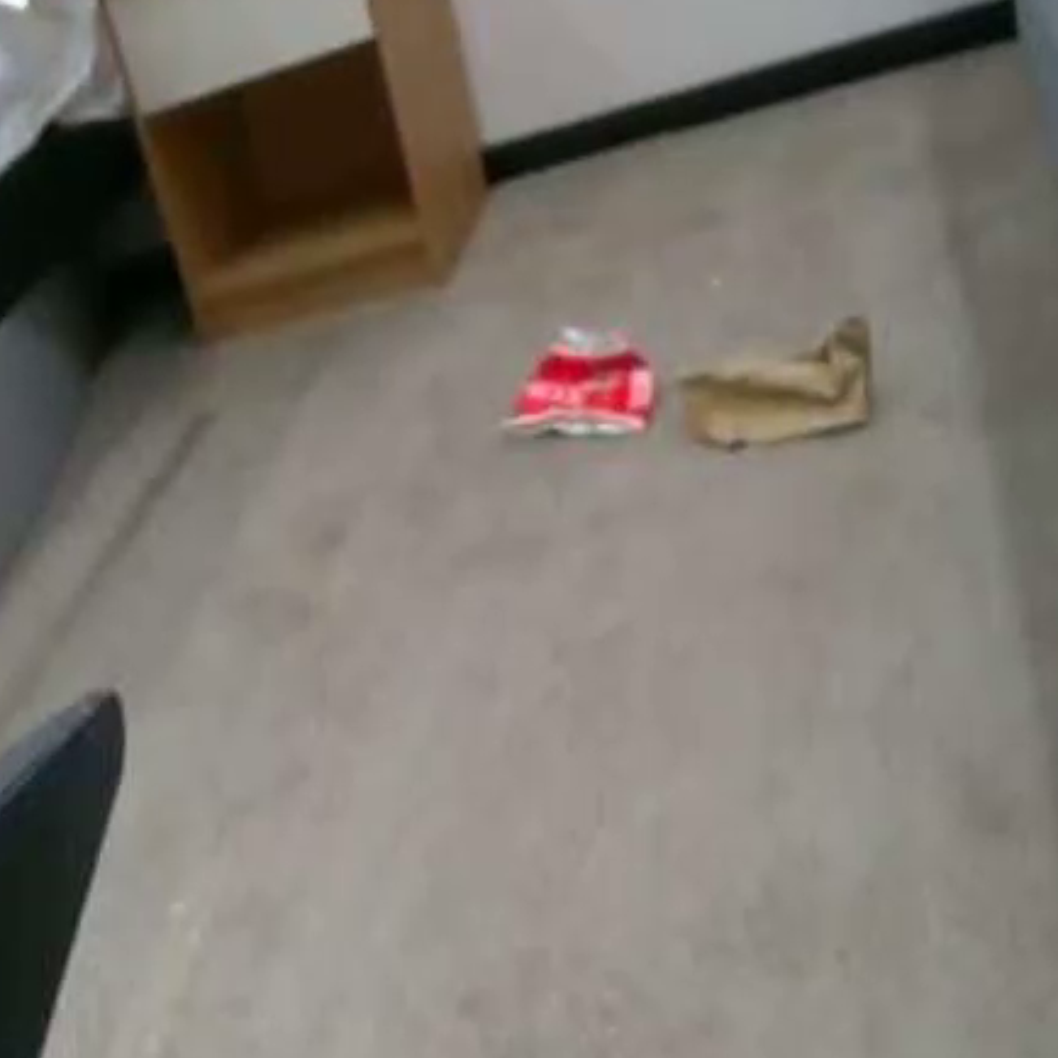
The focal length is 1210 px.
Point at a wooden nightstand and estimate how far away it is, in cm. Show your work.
Pixel: (286, 37)
Edge pixels: (143, 133), (458, 47)
Size in pixels = √((458 - 143)² + (133 - 47)²) = 327 px
True size ≈ 47.4 cm
Distance = focal length · true size / size in pixels = 1210 · 47.4 / 327 = 175.4 cm
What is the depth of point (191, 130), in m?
1.814
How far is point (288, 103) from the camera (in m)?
1.955
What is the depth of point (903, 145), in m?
1.567
